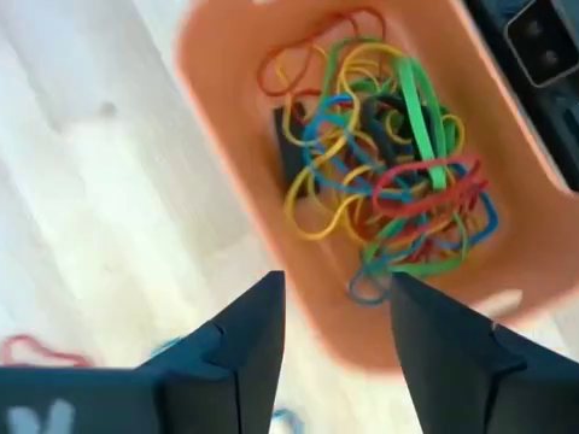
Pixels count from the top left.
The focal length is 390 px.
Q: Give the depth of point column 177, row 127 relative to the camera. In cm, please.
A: About 26.9cm.
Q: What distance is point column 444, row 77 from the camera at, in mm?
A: About 235mm.
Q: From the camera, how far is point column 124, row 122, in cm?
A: About 27.3cm.
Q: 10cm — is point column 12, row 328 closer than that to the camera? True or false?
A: False.
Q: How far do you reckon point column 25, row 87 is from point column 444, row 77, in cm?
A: About 28.9cm.
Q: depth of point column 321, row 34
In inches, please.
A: About 9.8in.
